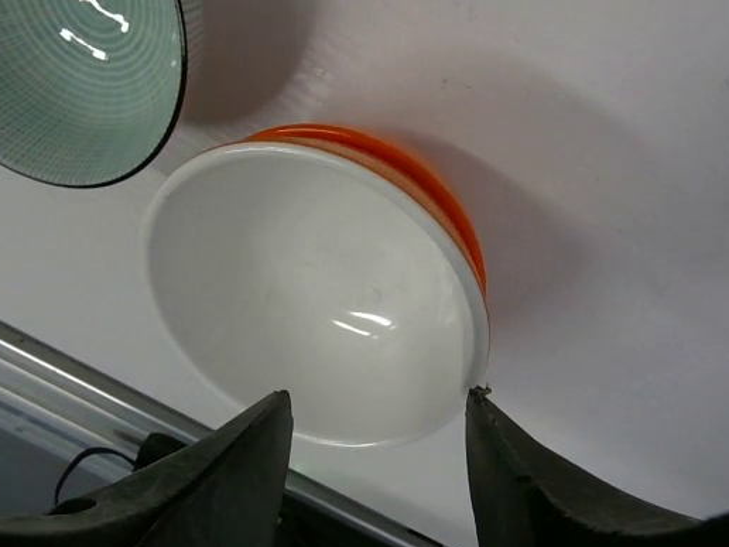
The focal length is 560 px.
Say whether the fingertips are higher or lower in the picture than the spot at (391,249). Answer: Lower.
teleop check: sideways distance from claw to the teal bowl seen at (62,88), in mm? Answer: Left 123 millimetres.
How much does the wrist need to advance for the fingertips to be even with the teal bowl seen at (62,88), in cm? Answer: 12.4 centimetres.
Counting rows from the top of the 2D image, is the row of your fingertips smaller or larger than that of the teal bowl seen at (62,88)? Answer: Larger.
